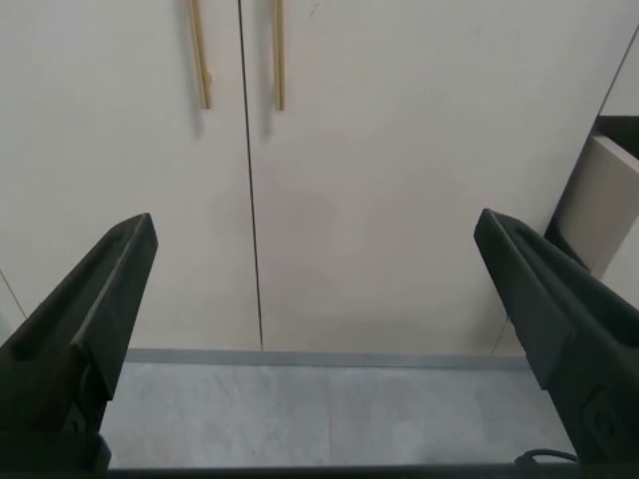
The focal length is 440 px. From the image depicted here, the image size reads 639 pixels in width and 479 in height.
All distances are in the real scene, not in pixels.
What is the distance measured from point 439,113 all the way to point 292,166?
175 millimetres

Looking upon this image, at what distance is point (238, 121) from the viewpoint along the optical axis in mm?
478

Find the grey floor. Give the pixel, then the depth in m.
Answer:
(314, 407), 0.780 m

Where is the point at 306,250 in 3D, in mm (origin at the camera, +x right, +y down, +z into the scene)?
(-19, 16, 593)

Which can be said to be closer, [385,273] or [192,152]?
[192,152]

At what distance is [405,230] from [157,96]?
1.134 ft

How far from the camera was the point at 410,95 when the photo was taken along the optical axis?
0.47m

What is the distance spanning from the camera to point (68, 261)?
587 millimetres

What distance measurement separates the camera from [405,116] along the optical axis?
487 millimetres

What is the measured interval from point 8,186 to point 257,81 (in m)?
0.35

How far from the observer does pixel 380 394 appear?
31.85 inches

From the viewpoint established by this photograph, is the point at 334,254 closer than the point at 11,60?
No

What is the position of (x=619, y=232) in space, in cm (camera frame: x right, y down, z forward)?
(34.3, -0.8, 51.9)

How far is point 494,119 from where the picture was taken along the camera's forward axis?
49.5 centimetres

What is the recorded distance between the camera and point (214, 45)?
16.87 inches

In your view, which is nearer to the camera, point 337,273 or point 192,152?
point 192,152

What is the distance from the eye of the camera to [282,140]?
19.45 inches

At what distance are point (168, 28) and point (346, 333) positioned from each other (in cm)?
49.7
